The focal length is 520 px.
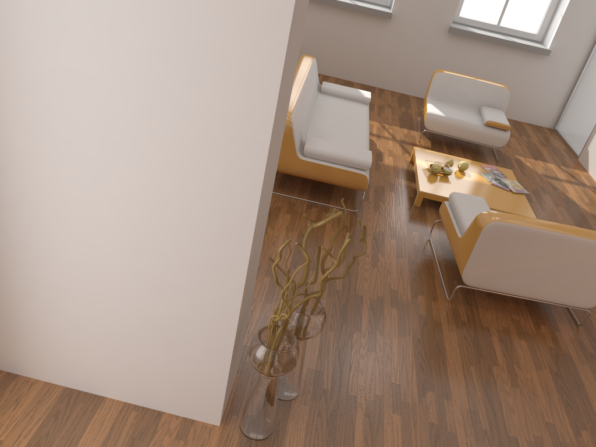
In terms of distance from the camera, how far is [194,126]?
61.2 inches

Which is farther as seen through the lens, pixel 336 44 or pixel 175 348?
pixel 336 44

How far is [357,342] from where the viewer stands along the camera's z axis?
2.85 metres

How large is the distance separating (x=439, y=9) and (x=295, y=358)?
6.05m

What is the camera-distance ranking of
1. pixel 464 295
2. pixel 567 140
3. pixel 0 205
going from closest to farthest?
1. pixel 0 205
2. pixel 464 295
3. pixel 567 140

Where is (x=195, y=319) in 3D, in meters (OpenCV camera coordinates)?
(-0.39, 0.36, 1.95)

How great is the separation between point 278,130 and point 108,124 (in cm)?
53

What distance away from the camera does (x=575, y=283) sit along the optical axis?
124 inches

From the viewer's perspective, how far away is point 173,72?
4.86 ft

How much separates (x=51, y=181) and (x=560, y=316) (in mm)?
3176

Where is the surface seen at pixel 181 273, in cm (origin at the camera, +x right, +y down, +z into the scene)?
(-42, 18, 185)

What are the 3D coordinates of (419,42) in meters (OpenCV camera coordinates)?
(1.63, -2.44, 6.93)

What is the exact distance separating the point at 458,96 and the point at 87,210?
202 inches

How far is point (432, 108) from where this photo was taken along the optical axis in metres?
5.70

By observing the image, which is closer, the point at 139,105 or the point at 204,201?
the point at 139,105

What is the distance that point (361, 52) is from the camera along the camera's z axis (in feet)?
23.3

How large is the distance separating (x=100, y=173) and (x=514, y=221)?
2310mm

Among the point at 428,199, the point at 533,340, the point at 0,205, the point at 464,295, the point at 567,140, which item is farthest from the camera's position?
the point at 567,140

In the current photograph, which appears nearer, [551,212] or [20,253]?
[20,253]

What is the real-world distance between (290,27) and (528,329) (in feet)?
8.72

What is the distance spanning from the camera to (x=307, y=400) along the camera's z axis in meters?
2.45

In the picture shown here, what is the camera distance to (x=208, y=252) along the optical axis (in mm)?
1783

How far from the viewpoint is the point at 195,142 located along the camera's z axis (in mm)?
1581
